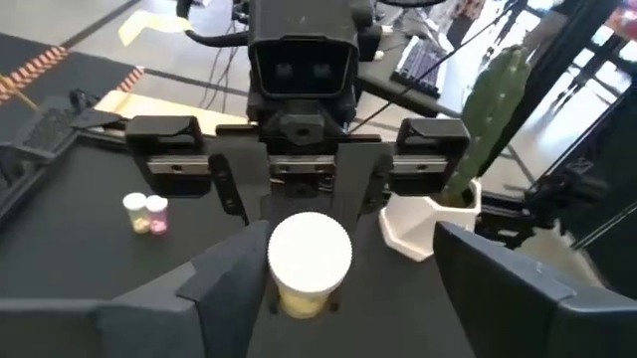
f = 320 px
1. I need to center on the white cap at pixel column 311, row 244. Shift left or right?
left
